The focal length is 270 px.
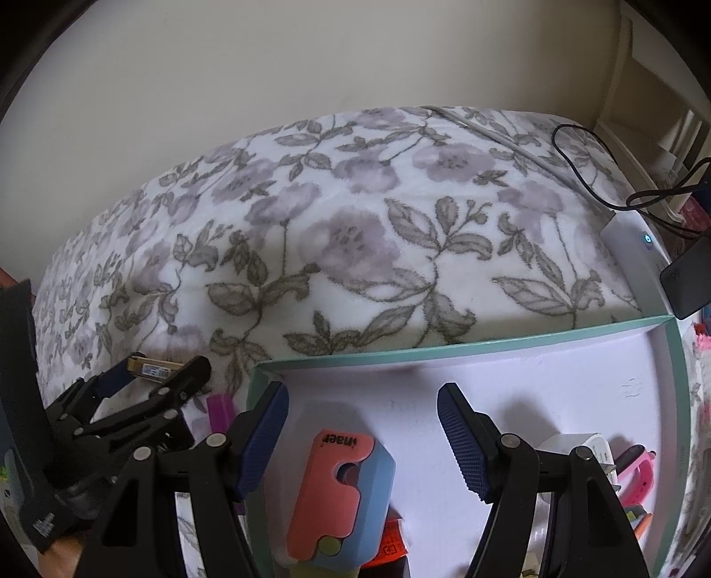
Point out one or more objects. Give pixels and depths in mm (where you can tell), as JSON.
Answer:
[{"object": "case", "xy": [338, 489], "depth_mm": 105}, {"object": "plug", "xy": [598, 446]}, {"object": "box", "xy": [489, 347], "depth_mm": 124}, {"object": "watch strap", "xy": [640, 467]}]

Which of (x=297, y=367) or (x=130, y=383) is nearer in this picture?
(x=297, y=367)

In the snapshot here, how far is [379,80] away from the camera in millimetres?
252

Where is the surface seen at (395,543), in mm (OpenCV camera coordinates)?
(17, 110, 96)

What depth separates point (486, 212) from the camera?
183 mm

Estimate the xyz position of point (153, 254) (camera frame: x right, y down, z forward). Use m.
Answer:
(-0.229, -0.066, 0.234)

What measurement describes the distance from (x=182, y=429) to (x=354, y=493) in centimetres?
8.5

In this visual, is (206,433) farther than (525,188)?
No

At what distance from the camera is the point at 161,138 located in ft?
0.886

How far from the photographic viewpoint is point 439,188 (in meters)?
0.199

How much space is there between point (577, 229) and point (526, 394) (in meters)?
0.148

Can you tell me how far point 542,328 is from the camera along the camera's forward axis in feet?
0.483

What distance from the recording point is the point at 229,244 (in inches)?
8.29

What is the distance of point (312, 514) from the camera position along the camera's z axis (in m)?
0.098

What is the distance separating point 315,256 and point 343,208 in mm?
48

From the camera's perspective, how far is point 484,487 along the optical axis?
61 millimetres

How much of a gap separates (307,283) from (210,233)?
12.6 cm

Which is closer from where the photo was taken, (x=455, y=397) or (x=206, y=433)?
(x=455, y=397)
